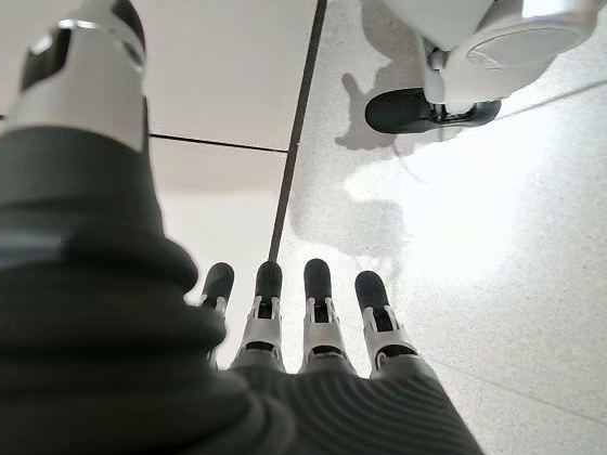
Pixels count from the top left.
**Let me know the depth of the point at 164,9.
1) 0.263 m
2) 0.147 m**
1)

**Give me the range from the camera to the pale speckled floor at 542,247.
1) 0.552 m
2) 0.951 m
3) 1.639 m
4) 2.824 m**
1)

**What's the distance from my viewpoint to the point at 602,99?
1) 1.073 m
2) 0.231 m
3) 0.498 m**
3)

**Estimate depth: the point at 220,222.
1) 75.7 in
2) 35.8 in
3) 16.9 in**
3)

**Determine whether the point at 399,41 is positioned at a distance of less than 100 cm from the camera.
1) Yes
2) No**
1)

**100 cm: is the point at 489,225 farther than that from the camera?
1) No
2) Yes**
1)

